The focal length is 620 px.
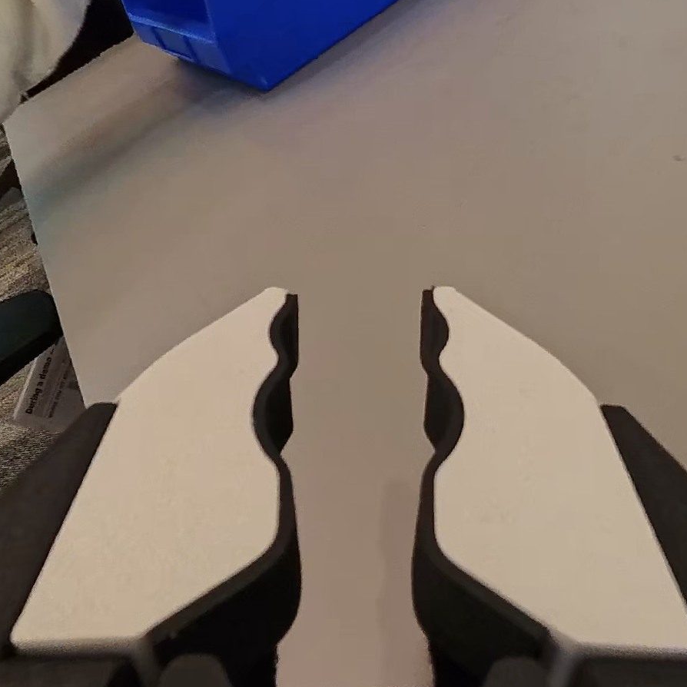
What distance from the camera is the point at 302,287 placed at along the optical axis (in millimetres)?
291

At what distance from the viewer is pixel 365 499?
0.203 m

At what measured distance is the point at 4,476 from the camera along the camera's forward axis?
4.909 feet

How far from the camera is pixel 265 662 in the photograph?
17.9 centimetres

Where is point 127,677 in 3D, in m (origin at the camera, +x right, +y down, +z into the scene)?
(-0.021, 0.033, 0.062)

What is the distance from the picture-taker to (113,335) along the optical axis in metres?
0.325

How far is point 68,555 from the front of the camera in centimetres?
7.1

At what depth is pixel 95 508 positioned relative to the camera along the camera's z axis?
0.253 feet

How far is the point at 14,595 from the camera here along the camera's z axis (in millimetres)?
67

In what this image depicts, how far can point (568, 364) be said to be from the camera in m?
0.207
